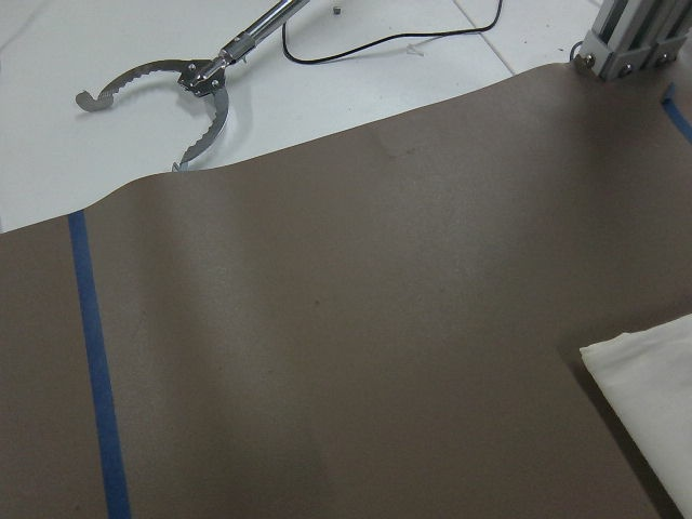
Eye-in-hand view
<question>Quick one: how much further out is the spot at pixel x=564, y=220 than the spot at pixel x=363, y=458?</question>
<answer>0.065 metres</answer>
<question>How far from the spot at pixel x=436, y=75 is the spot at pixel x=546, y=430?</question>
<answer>0.393 metres</answer>
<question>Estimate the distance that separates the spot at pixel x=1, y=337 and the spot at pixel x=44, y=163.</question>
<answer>0.258 metres</answer>
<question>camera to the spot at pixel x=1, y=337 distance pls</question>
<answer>0.276 metres</answer>
